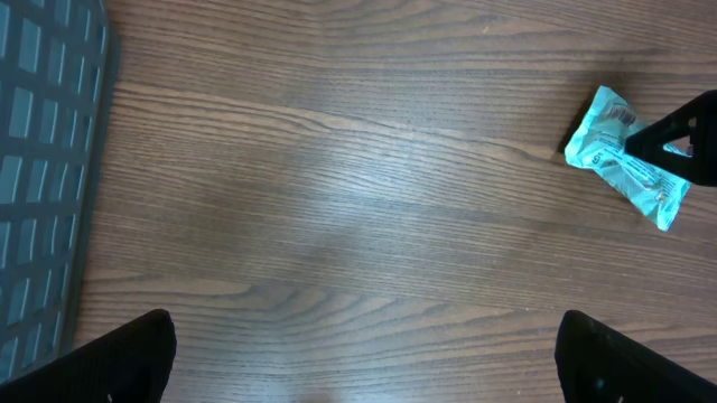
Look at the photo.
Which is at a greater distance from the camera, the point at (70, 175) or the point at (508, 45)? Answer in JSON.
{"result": "point at (508, 45)"}

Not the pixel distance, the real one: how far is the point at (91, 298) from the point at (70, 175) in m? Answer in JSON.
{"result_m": 0.112}

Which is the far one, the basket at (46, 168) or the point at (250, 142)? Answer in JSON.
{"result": "point at (250, 142)"}

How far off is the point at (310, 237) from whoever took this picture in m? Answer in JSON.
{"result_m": 0.332}

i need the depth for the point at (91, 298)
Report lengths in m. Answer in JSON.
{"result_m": 0.311}

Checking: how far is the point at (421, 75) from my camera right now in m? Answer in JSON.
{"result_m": 0.342}

